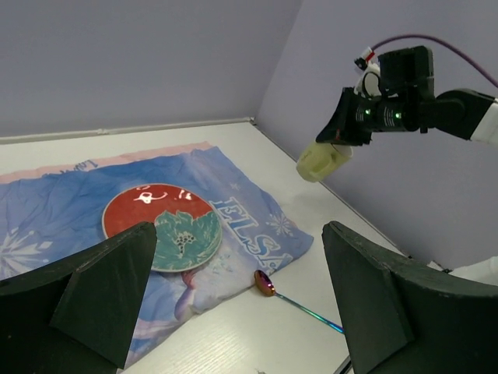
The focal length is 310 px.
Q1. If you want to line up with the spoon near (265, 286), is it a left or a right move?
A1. right

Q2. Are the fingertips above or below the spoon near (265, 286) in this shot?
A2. above

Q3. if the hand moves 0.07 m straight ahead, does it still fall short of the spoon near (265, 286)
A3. yes

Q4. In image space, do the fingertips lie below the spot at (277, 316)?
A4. no

